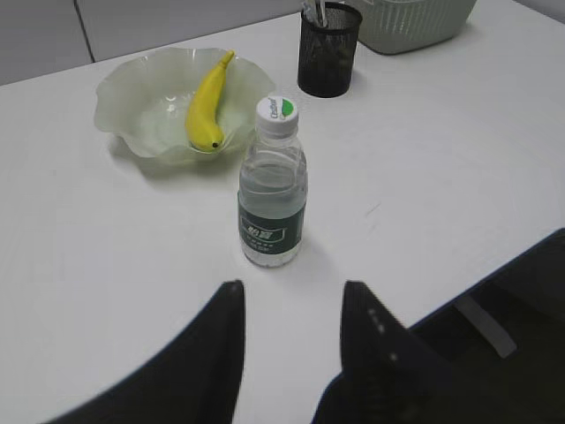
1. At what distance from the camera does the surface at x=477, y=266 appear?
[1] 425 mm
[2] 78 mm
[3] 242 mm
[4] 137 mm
[1]
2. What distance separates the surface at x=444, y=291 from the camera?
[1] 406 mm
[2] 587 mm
[1]
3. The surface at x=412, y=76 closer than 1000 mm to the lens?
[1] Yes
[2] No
[1]
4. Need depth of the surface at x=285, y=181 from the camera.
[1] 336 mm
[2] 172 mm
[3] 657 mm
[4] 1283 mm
[1]
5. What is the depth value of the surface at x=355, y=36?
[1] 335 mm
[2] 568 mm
[2]
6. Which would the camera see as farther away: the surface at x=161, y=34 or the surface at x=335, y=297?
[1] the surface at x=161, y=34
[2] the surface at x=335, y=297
[1]
